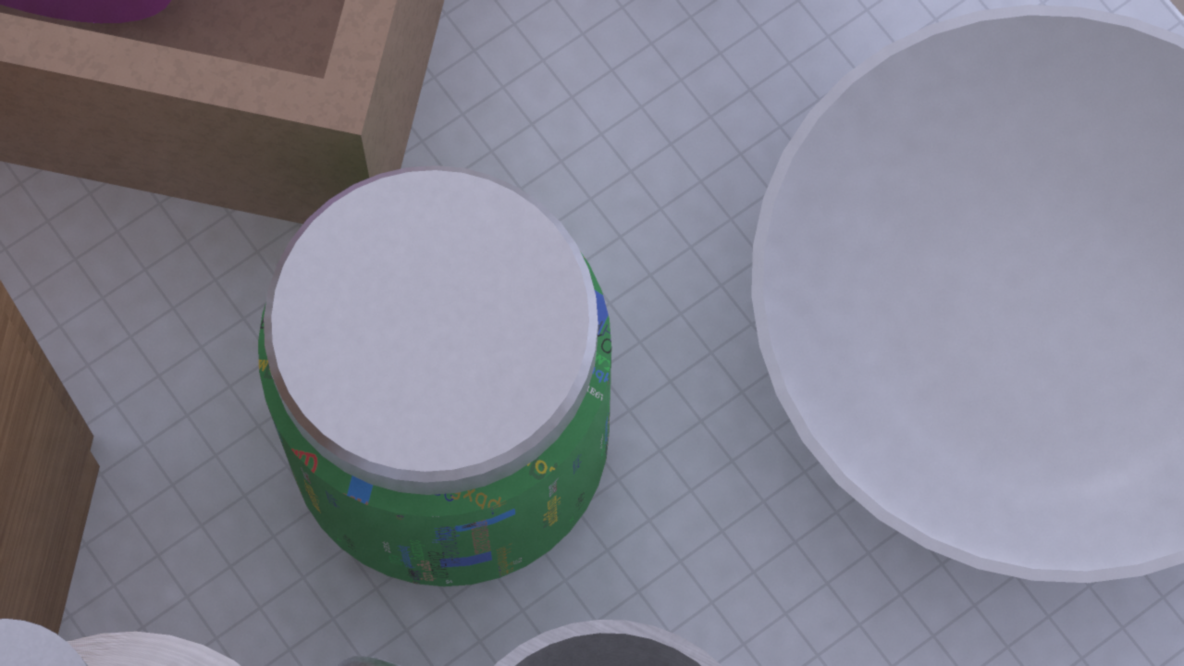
**Which of the bowl at pixel (992, 290) and the jar at pixel (438, 374) is at the front, depth-wise?**
jar

**For the log: distance between the jar at pixel (438, 374) and the spot at (864, 243) in mm? Leave out the unit.**
154

**How much is the distance from the spot at (952, 415) to the bowl at pixel (992, 290) in mm? Leave out the unit.**
37

**I'd like the distance from the camera to the spot at (579, 228). (in mm) Leave out the unit.**
758

